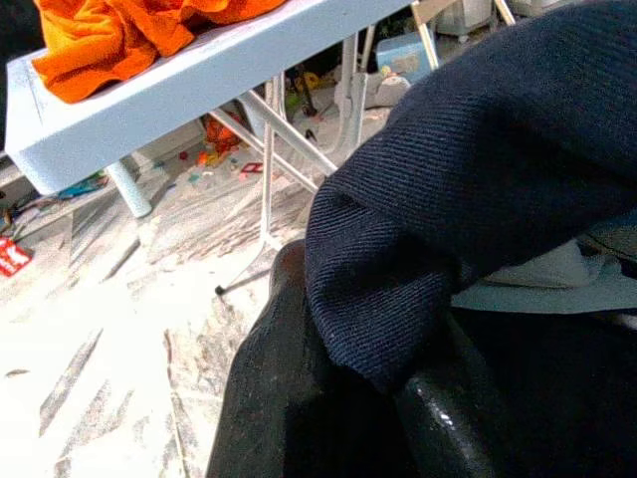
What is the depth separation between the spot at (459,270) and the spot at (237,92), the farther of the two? About 12.3 inches.
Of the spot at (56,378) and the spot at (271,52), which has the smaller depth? The spot at (271,52).
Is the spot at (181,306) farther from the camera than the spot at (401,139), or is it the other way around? The spot at (181,306).
